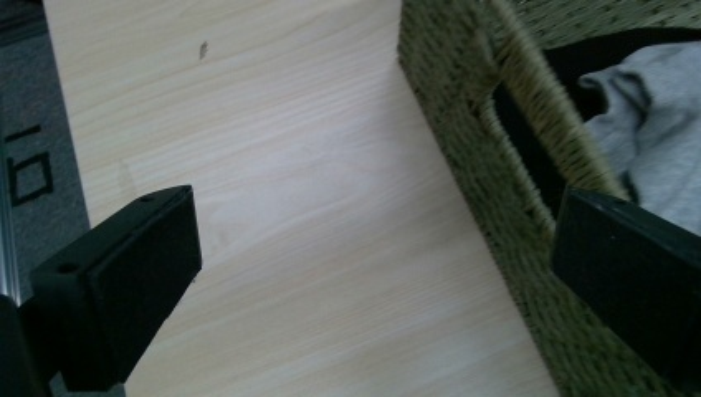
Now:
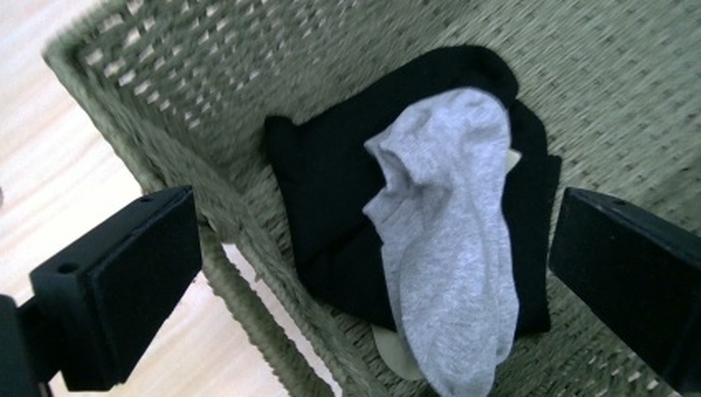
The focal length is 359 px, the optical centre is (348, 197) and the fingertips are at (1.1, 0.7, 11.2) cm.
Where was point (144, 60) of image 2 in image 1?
out of view
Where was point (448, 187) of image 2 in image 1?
[693, 111]
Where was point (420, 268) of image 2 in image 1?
[660, 170]
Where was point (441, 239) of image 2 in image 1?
[686, 149]
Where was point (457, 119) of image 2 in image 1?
out of view
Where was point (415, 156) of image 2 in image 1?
[661, 79]
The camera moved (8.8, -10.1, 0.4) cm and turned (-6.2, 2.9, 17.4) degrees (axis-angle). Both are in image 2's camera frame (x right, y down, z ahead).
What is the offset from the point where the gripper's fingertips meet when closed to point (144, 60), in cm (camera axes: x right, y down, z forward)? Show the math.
Same point in image 1: out of view, so can't triangulate
Depth: about 15.8 cm
Right of the camera = (x - centre x) * depth / focal length = (144 - 348) * 15.8 / 359 = -9.0 cm
Down from the camera = (y - centre y) * depth / focal length = (60 - 197) * 15.8 / 359 = -6.0 cm
From the fingertips = (right, down, depth) - fingertips = (-9.0, -6.0, 15.8) - (1.1, 0.7, 11.2) = (-10.1, -6.7, 4.6) cm
Between the fingers? no
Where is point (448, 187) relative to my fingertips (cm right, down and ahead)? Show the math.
Same point in image 1: (693, 111)
Lens distortion: small
Without the rotation = (693, 111) rotated by (6.2, -2.9, -17.4) degrees = (628, -24)
Shift in y = -24 - 187 = -211 px
Pixels from centre = -24 - 197 = -221 px
Depth = (focal length * move down - pixels from centre * move ahead) / shift = (359 * (-10.1) - (-221) * 0.4) / (-211) = (-3625.9 - (-88.4)) / (-211) = -3537.5 / (-211) = 16.8 cm
Right of the camera = (x - centre x) * depth / focal length = (448 - 348) * 16.8 / 359 = 4.7 cm
Down from the camera = (y - centre y) * depth / focal length = (187 - 197) * 16.8 / 359 = -0.5 cm
From the fingertips = (right, down, depth) - fingertips = (4.7, -0.5, 16.8) - (1.1, 0.7, 11.2) = (3.6, -1.2, 5.6) cm
Between the fingers? no
